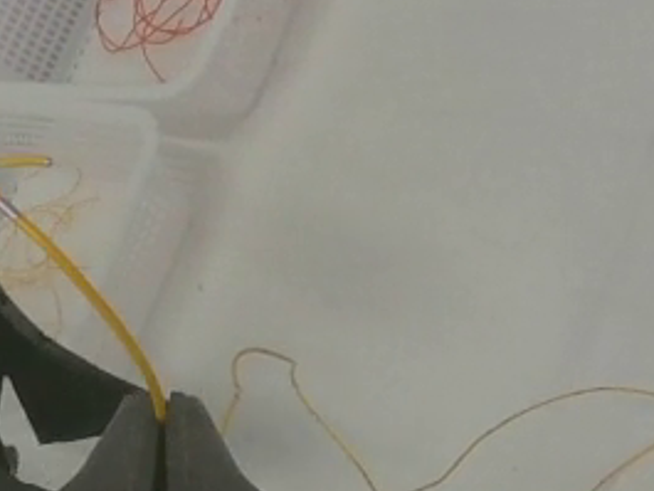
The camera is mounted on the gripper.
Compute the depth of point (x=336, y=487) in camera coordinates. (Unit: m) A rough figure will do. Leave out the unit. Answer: 0.63
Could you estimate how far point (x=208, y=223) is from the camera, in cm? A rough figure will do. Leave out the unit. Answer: 79
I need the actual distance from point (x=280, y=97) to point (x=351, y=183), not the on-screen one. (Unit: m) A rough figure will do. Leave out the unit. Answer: 0.12
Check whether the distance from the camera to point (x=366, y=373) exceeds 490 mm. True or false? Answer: True
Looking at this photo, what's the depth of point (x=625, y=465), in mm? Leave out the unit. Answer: 548
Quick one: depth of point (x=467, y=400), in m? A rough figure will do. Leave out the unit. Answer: 0.61
